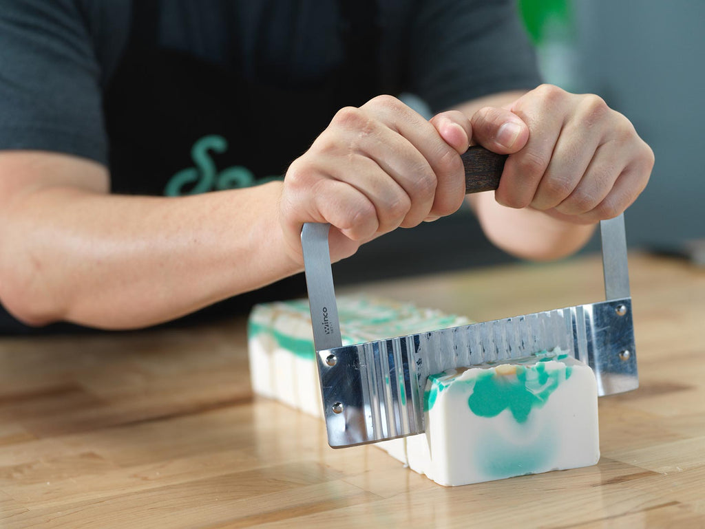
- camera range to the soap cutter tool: 60.7 centimetres
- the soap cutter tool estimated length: 17.0 centimetres
